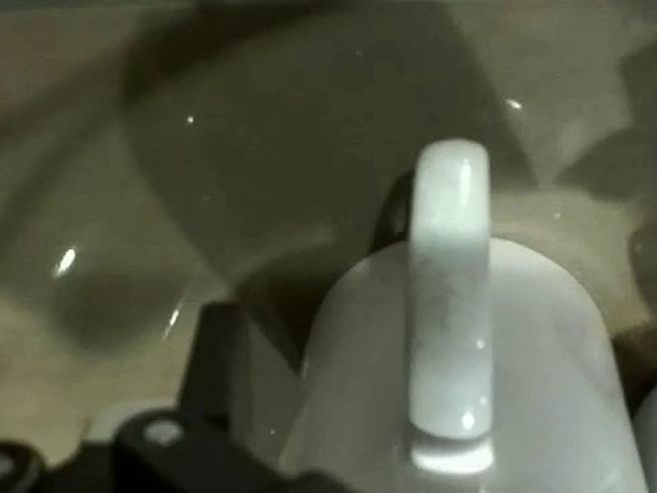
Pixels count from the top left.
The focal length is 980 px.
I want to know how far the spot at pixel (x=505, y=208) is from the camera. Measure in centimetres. 23.8 centimetres
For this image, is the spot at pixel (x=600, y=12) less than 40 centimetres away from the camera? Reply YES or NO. YES
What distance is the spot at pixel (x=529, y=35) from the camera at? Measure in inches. 8.5 inches
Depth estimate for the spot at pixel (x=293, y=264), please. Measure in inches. 10.0 inches
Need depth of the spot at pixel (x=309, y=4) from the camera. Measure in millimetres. 220 millimetres
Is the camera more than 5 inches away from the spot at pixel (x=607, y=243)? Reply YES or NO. YES
